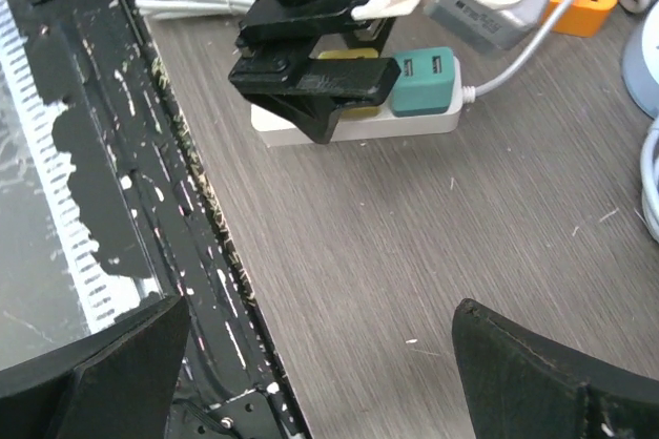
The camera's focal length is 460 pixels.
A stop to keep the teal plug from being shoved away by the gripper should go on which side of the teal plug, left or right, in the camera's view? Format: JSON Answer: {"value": "right"}
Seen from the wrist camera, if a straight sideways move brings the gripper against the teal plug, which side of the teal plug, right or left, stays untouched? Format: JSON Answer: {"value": "right"}
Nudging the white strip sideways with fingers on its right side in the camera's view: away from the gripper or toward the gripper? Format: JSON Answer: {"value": "toward the gripper"}
